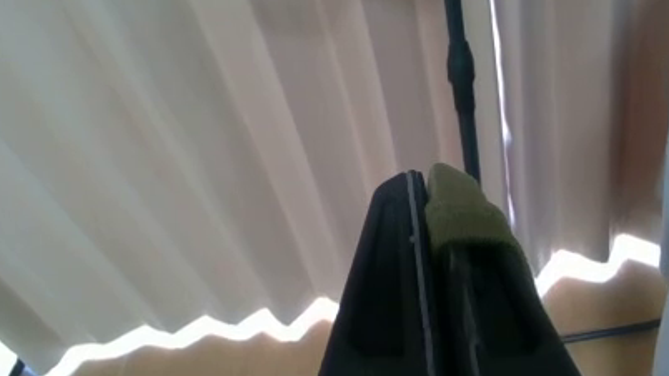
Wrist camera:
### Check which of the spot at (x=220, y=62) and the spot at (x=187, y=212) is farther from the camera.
spot at (x=187, y=212)

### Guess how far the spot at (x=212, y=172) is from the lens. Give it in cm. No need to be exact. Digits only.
113

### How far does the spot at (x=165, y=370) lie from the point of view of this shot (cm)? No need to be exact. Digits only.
150

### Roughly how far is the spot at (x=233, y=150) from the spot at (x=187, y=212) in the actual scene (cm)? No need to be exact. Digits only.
20

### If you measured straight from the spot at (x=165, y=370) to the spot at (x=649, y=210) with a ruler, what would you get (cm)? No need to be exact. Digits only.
131

